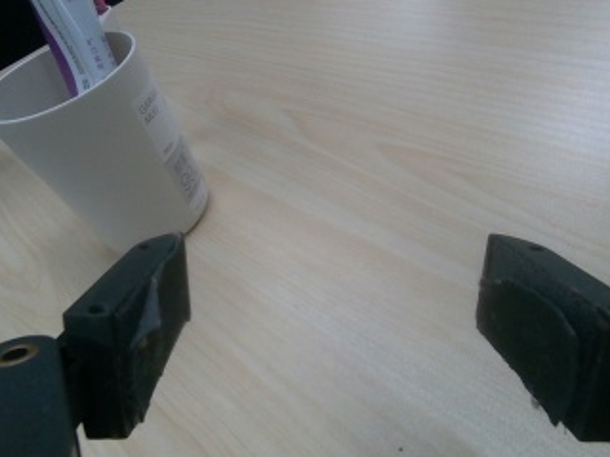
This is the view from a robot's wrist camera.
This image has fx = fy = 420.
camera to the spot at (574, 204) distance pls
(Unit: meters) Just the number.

0.196

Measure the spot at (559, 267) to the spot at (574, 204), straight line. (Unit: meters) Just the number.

0.141

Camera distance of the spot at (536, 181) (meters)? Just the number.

0.210

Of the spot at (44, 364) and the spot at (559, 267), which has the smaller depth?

spot at (44, 364)

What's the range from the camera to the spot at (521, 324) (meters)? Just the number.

0.084

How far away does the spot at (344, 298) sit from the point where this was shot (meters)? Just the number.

0.191

